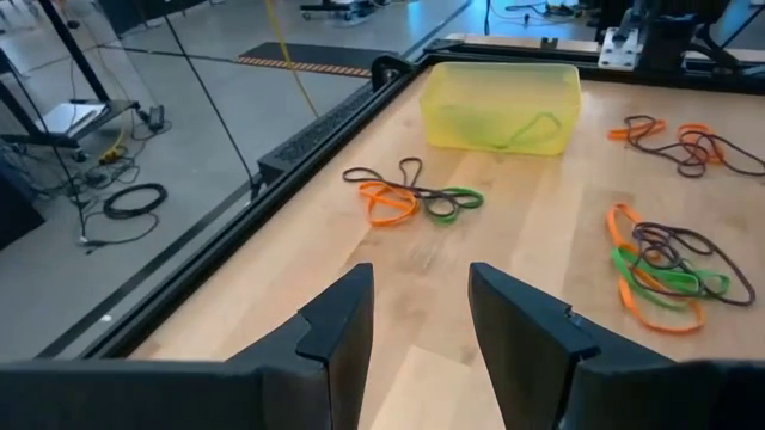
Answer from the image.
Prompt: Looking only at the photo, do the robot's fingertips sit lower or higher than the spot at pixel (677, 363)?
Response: The robot's fingertips are higher in the photo.

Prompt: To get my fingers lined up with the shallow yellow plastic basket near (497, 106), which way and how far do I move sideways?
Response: From here, 4.7 inches to the right.

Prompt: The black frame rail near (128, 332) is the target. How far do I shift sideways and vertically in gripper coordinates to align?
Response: You'd move 8.8 inches to the left and 5.5 inches down.

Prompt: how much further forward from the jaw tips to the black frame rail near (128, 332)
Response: Roughly 6.6 inches.

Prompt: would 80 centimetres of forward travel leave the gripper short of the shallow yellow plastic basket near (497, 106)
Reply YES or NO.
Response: NO

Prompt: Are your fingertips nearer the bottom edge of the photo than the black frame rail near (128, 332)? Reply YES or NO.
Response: NO.

